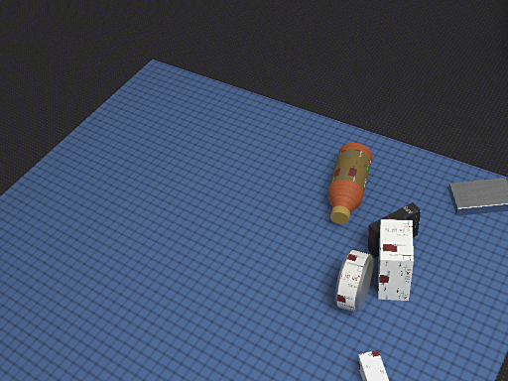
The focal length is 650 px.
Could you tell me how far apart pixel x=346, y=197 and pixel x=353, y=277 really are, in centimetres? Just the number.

17.6

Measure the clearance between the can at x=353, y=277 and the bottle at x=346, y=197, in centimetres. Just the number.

8.1

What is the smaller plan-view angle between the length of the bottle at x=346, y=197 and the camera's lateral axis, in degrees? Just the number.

74

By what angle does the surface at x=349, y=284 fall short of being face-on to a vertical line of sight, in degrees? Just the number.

41

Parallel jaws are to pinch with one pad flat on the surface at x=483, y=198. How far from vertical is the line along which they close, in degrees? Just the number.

0

